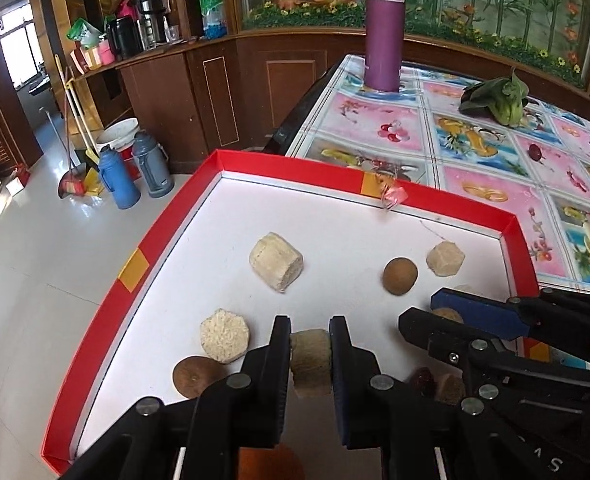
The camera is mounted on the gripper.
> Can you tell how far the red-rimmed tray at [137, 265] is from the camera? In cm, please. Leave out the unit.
16.8
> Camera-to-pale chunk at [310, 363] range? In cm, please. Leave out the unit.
9.9
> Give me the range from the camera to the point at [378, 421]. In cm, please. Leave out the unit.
6.6
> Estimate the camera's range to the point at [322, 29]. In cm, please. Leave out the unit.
100.7
